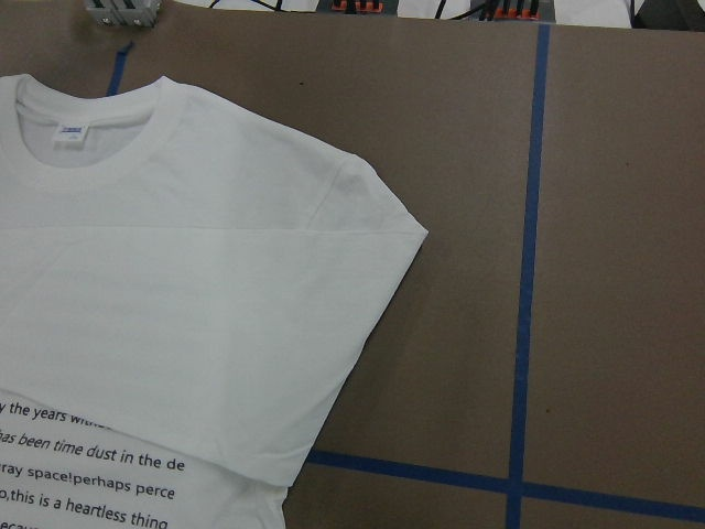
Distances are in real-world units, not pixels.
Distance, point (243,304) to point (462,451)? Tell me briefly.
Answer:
It's about 20.6 cm.
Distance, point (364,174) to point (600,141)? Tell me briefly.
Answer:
It's about 20.4 cm.
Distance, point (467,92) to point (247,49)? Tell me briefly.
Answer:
It's about 21.5 cm.
